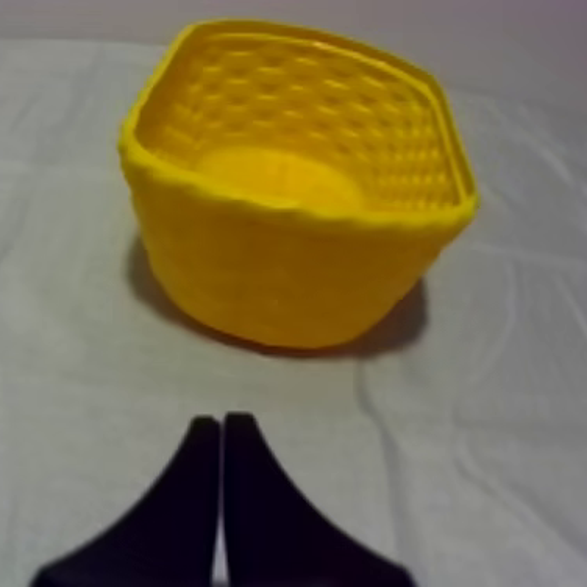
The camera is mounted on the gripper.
(1) narrower than 0.3 m, the basket?
[1] No
[2] Yes
Solution: 2
